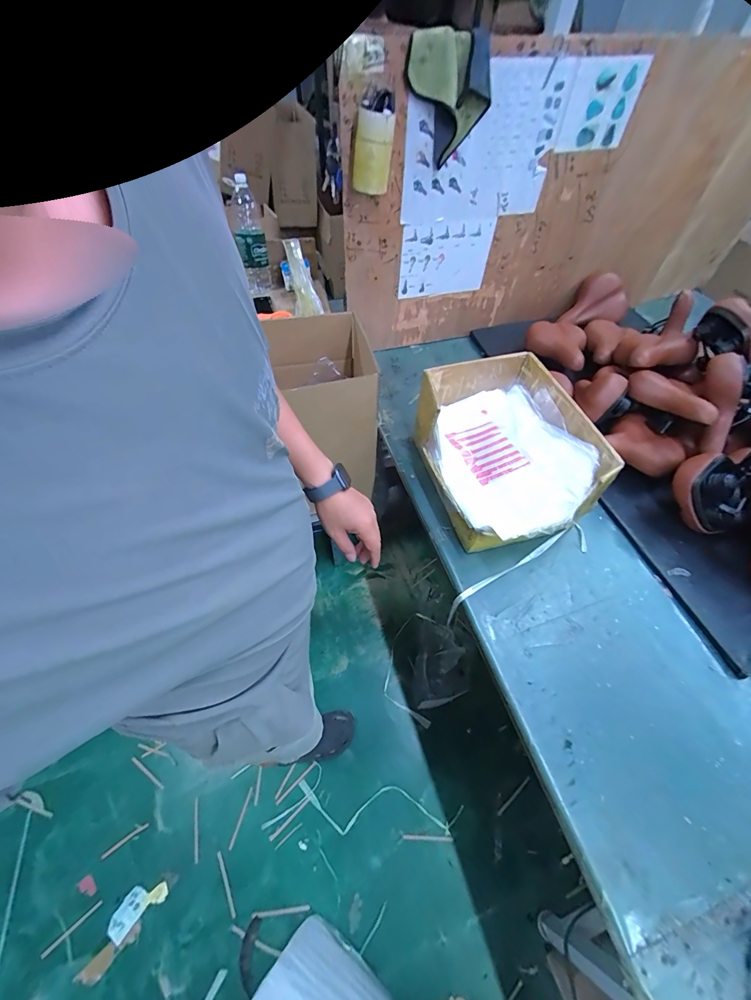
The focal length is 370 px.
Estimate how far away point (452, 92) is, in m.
0.803
